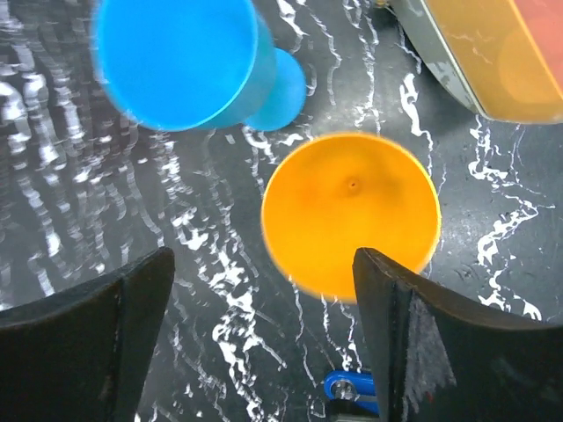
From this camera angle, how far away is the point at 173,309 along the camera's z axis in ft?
1.312

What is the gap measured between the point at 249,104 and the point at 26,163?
35.2cm

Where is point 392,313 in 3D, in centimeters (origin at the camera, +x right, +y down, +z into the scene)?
(3.3, 3.0, 10.4)

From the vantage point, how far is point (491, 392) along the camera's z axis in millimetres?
61

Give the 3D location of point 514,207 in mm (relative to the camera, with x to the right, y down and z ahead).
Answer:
(200, -6, 296)

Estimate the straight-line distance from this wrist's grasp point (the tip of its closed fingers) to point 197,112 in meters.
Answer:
0.119

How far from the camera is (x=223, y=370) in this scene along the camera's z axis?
404mm

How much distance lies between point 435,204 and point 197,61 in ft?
0.572

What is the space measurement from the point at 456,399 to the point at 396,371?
0.031m

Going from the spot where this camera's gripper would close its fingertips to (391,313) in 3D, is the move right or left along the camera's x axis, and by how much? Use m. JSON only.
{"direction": "right", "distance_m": 0.041}

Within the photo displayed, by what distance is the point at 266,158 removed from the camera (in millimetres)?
335

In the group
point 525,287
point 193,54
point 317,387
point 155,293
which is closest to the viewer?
point 155,293

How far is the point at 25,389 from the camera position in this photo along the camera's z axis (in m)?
0.062

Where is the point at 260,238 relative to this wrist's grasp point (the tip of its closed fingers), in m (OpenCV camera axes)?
(-0.014, 0.008, 0.206)

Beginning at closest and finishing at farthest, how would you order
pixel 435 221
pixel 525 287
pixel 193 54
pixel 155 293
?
pixel 155 293, pixel 435 221, pixel 193 54, pixel 525 287

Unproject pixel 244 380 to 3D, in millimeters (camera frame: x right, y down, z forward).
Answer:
(-44, 193, 400)

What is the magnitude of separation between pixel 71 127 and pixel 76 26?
0.102 m

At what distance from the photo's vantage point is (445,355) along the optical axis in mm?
73

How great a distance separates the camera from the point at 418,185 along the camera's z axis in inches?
6.25

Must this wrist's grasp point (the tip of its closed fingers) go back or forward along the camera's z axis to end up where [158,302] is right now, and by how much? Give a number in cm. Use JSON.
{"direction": "back", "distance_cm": 1.9}

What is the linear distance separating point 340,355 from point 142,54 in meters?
0.327

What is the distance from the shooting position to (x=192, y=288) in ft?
1.274

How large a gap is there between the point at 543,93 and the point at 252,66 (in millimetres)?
126

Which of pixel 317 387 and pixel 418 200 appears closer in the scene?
pixel 418 200

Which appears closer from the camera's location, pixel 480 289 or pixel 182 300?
pixel 480 289

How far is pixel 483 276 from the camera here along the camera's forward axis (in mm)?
315

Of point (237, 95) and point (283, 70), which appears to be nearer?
point (237, 95)
